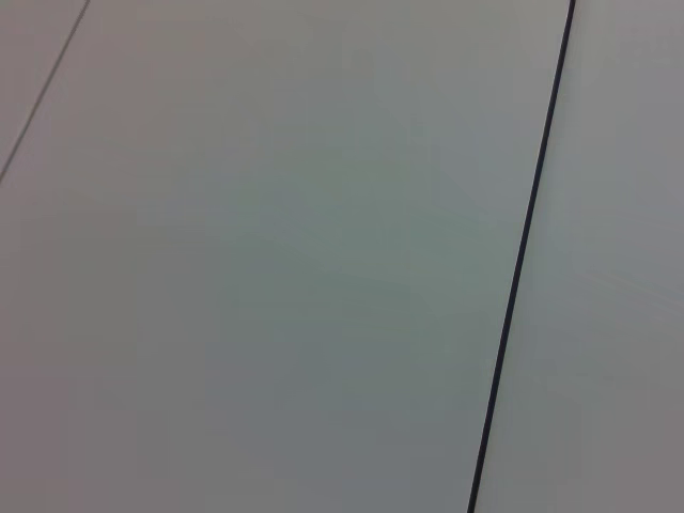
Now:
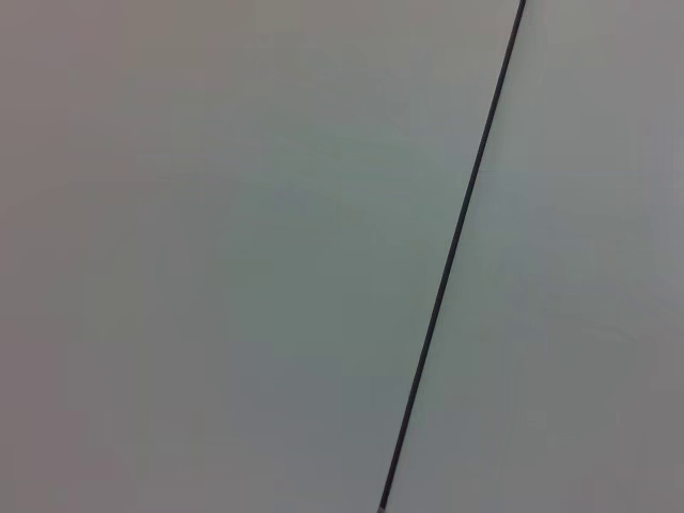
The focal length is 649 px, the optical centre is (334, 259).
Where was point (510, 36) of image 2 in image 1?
[551, 98]
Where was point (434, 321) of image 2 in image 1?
[496, 389]
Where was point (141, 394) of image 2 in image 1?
[203, 477]
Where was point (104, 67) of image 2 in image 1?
[157, 155]
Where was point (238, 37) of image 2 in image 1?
[283, 118]
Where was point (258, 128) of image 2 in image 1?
[306, 204]
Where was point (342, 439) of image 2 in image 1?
out of view
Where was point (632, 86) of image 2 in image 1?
[680, 139]
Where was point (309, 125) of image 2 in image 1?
[356, 197]
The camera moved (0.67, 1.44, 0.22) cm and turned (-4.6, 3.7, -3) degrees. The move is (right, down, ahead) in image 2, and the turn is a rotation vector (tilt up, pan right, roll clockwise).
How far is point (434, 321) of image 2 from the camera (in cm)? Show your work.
Same point in image 1: (496, 389)
Lens distortion: small
Corrected for the turn = (496, 389) rotated by (4.6, -3.7, 3) degrees = (445, 341)
Shift in y = 341 − 321 = 20 px
Pixels from centre = 341 − 259 = 82 px
Depth = (focal length × move down − pixels from centre × move ahead) ÷ shift = (649 × 1.44 − 82 × 0.22) ÷ 20 = (934.56 − 18.04) ÷ 20 = 916.52 ÷ 20 = 45.8 cm
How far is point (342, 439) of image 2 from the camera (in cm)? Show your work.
Same point in image 1: out of view, so can't triangulate
Depth by eye ≈ 43.2 cm
